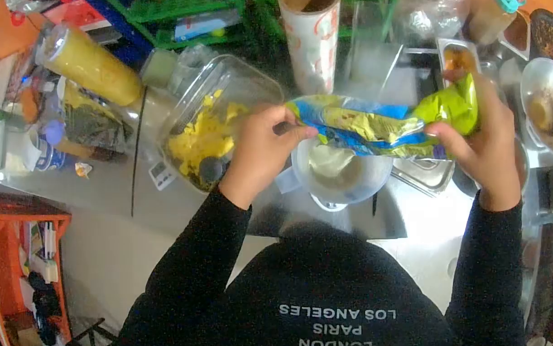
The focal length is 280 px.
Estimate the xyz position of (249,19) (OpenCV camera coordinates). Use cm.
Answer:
(-7.7, -38.8, 63.2)

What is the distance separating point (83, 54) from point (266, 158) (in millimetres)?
553

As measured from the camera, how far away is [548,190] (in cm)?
50.7

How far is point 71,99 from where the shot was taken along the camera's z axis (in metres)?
0.524

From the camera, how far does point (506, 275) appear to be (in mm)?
266

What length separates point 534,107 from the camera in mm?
501

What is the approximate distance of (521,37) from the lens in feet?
1.574

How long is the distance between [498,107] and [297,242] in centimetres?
51.5

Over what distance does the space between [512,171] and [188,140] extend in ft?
2.062

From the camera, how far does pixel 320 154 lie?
0.548 metres

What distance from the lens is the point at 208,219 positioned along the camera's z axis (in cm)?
36.1

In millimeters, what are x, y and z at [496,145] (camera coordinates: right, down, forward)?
(210, -22, 204)

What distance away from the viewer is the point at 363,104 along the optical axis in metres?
0.257

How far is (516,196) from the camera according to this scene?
0.226 meters

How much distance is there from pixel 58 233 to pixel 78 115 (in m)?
1.624

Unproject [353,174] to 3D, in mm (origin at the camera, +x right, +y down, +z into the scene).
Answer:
(151, 5, 534)
